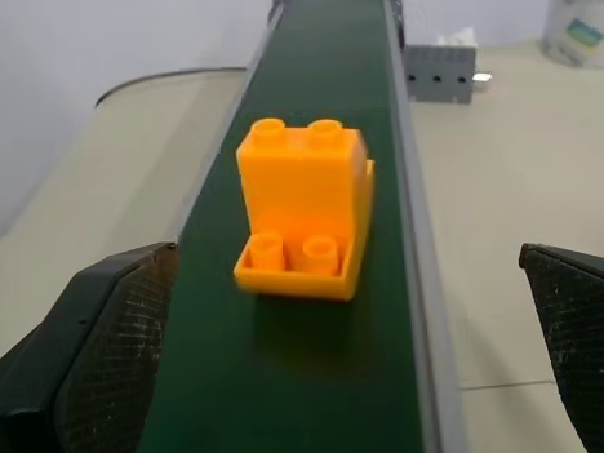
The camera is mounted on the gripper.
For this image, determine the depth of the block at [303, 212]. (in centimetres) 13.8
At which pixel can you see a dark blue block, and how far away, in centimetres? dark blue block not visible
